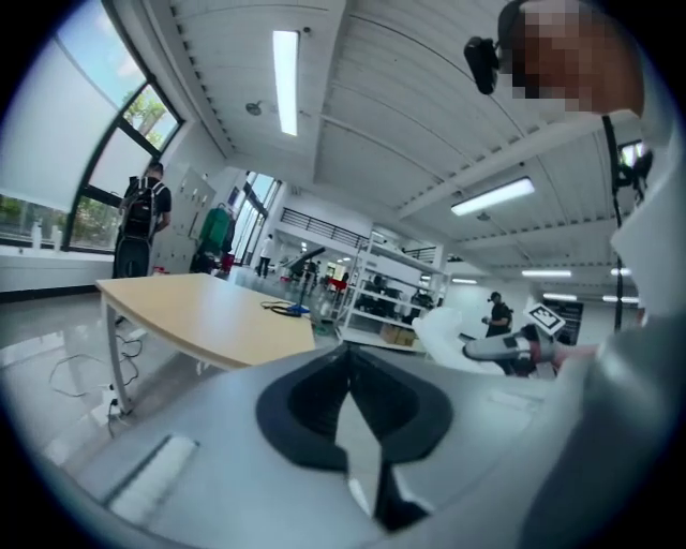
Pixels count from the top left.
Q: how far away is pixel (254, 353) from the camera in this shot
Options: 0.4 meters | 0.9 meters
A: 0.4 meters
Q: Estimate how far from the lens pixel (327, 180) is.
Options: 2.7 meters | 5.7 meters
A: 2.7 meters
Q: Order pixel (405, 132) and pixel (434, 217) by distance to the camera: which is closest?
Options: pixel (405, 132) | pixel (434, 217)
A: pixel (405, 132)
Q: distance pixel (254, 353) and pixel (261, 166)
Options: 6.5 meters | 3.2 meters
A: 3.2 meters
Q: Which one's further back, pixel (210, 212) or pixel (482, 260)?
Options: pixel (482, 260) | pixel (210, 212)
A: pixel (482, 260)
